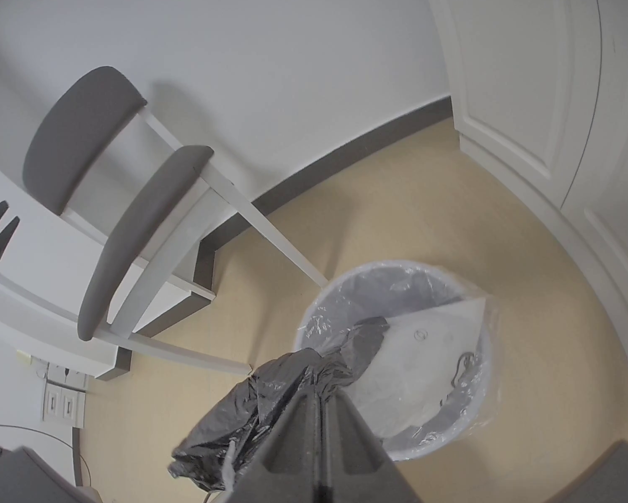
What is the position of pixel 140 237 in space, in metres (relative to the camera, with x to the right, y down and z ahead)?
(-0.237, -0.025, 0.250)

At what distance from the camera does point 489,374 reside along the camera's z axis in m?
0.148

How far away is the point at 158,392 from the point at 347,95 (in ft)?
4.462

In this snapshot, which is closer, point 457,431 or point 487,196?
point 457,431

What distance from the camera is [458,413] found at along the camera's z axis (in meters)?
0.145

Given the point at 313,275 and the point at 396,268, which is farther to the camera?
the point at 313,275

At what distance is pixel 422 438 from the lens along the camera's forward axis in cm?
14.8

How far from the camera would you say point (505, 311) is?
0.340m

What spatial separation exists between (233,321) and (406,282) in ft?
2.052

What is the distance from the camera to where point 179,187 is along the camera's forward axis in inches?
10.25

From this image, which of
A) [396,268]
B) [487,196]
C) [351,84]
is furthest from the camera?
[351,84]

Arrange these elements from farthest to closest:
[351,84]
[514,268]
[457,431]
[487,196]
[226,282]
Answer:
[226,282] > [351,84] > [487,196] > [514,268] > [457,431]

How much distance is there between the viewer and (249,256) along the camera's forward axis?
83.3cm

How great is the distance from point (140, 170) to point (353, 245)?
2.575 ft

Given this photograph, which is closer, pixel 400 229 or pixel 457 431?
pixel 457 431

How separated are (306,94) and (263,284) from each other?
0.631 meters

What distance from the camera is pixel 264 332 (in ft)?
1.987

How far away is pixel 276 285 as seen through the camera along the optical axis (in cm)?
68.2

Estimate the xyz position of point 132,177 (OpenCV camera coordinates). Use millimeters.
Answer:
(-659, -287, 639)

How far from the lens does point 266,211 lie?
2.982 ft

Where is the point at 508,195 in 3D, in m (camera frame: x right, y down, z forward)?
(0.521, -0.166, 0.456)

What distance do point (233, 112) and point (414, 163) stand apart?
610 mm

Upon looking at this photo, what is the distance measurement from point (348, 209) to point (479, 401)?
0.630 metres
